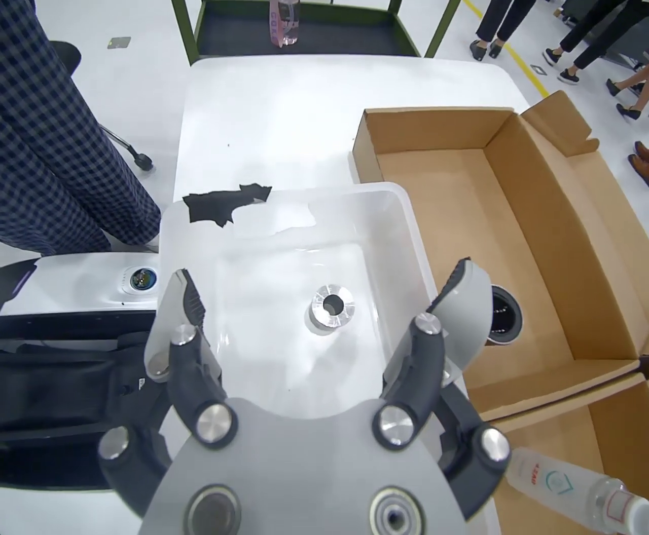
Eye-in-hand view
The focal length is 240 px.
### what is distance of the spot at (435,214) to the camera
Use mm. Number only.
302

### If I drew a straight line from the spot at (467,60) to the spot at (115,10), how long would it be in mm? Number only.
2361

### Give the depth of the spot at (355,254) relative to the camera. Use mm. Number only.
280

